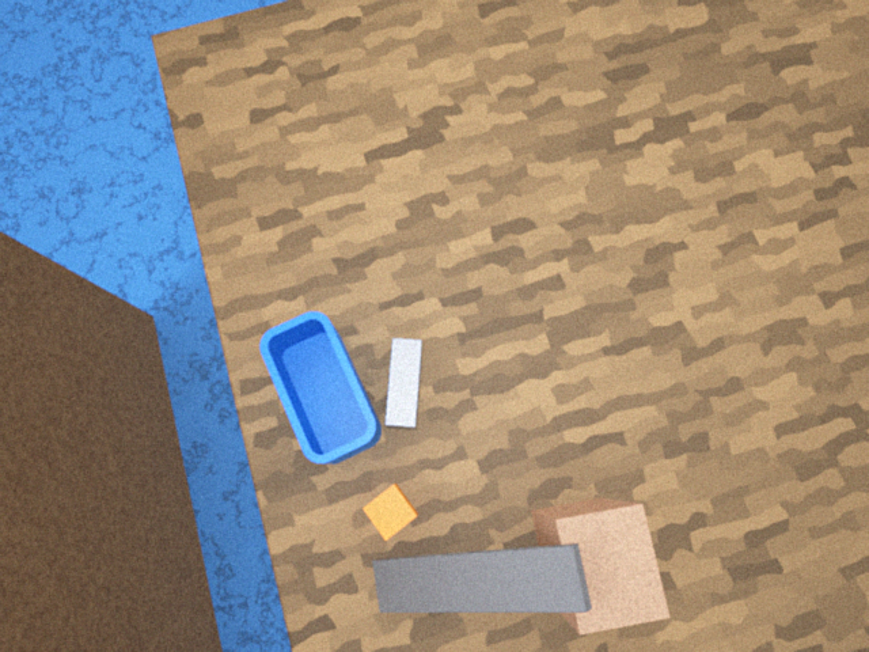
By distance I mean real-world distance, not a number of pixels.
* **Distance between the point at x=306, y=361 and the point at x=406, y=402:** 10.6 centimetres
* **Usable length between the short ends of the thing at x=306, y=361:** 10.6 centimetres
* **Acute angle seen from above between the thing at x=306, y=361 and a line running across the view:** 64°
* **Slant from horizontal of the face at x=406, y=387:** 0°
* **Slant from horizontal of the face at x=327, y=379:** 0°
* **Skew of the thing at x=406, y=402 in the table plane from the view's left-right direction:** 86°
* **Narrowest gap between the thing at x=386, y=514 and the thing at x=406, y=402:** 4.7 centimetres
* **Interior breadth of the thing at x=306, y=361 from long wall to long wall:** 4.9 centimetres
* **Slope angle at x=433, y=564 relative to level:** 41°
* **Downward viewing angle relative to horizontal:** 77°
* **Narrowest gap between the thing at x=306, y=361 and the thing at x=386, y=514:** 3.8 centimetres
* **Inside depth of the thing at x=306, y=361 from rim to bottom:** 5.2 centimetres
